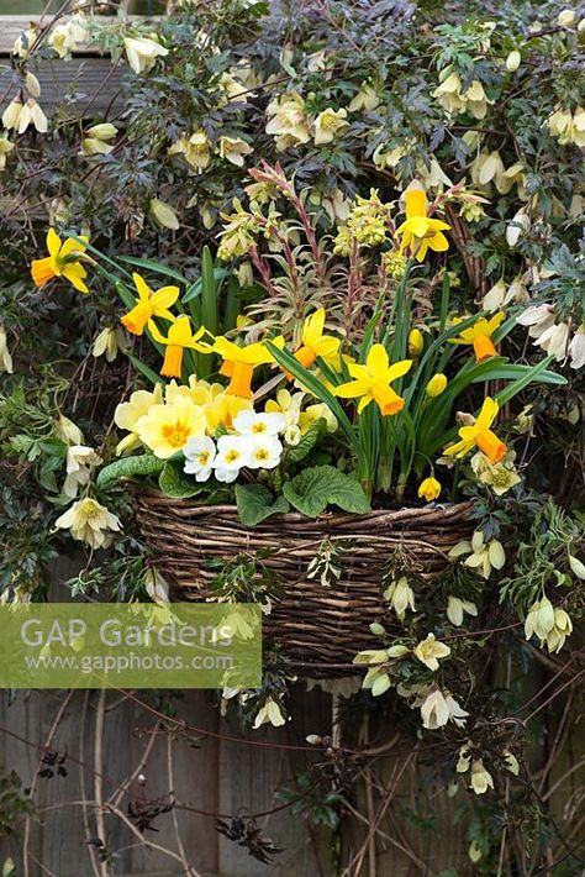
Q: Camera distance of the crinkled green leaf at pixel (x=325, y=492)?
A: 1.74 metres
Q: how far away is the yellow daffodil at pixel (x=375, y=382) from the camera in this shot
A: 1.68 metres
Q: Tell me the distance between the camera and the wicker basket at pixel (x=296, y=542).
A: 1.74 metres
